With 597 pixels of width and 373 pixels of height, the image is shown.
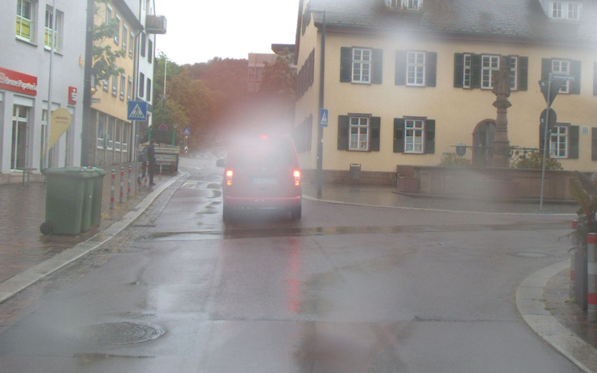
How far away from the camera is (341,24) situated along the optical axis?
112ft

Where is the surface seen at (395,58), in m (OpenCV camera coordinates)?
(4.63, -5.80, 34.87)

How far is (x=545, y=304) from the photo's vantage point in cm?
732

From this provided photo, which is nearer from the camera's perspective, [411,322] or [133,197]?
[411,322]

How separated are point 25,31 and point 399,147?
16.9 m

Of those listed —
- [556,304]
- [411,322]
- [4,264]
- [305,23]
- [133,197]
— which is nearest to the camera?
[411,322]

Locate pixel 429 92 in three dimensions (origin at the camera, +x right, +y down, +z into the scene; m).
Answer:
(6.26, -4.25, 34.98)

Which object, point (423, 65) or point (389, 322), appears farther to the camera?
point (423, 65)

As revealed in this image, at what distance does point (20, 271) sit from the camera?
905 cm

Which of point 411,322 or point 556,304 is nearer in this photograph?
point 411,322

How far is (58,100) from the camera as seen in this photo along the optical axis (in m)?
29.6

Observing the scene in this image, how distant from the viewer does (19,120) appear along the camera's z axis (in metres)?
27.2

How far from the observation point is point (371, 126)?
34798 millimetres

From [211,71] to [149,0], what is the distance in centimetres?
4145

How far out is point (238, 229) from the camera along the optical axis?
14811 millimetres

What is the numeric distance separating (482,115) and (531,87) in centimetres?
277

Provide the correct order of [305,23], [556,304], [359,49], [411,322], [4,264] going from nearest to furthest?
1. [411,322]
2. [556,304]
3. [4,264]
4. [359,49]
5. [305,23]

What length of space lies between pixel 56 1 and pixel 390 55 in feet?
49.0

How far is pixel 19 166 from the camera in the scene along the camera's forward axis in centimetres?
2832

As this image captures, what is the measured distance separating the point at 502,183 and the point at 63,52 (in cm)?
1795

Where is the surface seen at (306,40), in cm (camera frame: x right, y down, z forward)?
(44, -769, 4062)

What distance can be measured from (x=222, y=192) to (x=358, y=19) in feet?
69.2

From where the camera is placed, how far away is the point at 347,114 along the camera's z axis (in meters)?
34.7
